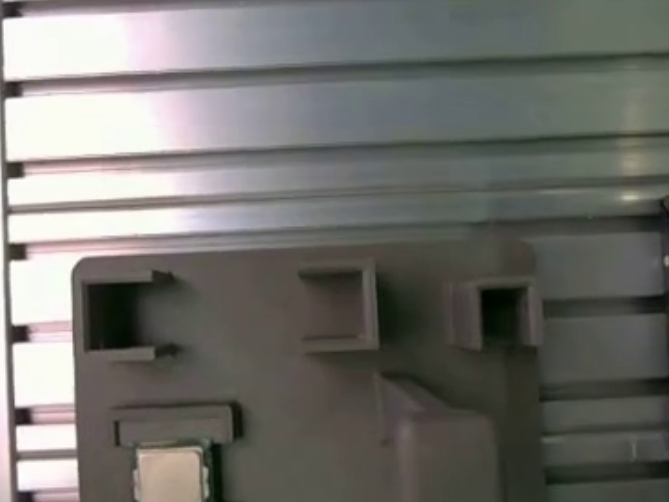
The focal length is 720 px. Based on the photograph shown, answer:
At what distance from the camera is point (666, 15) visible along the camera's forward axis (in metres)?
0.364

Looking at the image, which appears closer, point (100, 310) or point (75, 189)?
point (100, 310)

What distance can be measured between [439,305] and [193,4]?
19.1 centimetres

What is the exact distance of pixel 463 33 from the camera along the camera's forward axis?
0.360m

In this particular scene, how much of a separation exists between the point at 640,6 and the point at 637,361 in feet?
0.576

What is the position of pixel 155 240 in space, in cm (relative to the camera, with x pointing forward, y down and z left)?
(34.7, -0.5, 8.8)

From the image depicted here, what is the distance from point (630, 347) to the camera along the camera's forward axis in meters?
0.351

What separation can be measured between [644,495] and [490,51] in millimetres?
229

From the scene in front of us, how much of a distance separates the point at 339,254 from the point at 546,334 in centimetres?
10.7

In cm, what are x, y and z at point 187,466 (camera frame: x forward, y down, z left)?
(31.9, 9.8, 6.7)

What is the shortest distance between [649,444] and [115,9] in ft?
1.107

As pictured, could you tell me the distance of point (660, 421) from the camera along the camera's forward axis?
34.9cm

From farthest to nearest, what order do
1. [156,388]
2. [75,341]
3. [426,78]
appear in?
[426,78], [156,388], [75,341]

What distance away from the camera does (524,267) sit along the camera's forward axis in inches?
13.72

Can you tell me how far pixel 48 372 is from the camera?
1.117 feet

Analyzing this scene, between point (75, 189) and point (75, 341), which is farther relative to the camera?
point (75, 189)

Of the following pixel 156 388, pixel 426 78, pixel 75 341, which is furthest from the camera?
pixel 426 78

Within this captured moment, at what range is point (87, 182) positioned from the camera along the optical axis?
0.348 metres

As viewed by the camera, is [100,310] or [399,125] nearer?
[100,310]

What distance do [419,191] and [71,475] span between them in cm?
21.8

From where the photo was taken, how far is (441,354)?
342mm

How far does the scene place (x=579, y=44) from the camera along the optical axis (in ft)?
1.186

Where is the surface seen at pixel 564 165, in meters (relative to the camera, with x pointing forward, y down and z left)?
(0.357, -0.041, -0.112)
